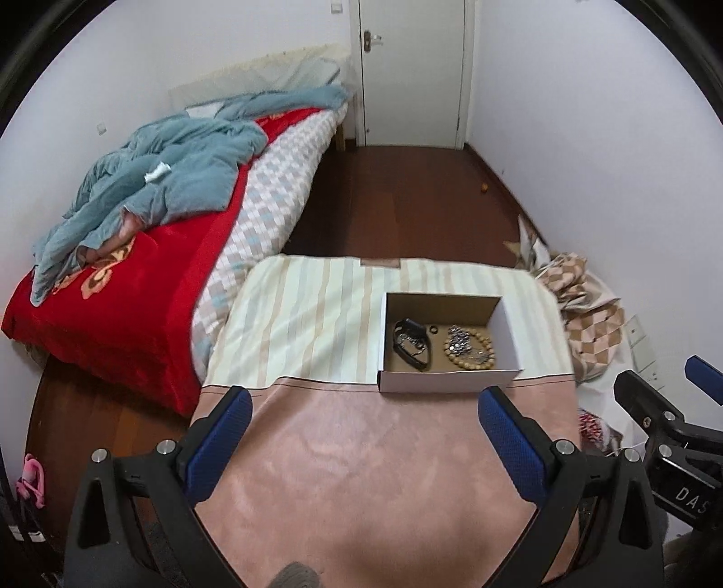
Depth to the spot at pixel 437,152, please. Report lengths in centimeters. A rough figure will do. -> 198 cm
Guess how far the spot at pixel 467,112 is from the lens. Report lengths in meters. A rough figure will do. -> 1.76 m
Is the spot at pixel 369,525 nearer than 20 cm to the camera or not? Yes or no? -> no
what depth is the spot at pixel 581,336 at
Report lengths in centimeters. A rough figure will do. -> 66 cm
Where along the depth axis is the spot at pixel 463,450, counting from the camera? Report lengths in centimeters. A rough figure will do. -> 31 cm
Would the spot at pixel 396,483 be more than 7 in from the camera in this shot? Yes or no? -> yes
